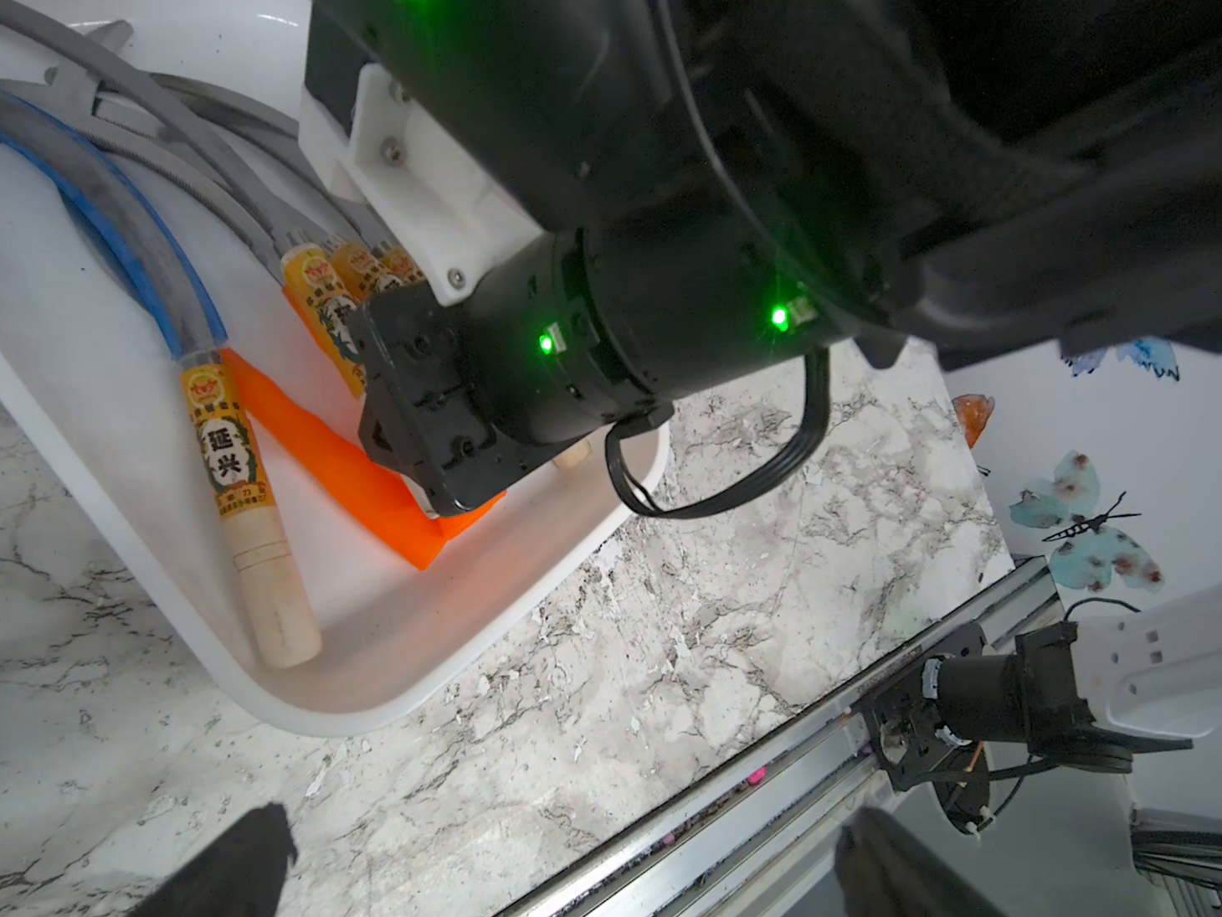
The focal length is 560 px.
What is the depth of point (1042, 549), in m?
0.674
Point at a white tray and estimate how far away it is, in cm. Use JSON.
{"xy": [64, 347], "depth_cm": 24.7}
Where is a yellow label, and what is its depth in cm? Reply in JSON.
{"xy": [238, 476], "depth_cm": 24.6}
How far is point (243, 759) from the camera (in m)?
0.245
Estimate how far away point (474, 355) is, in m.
0.171
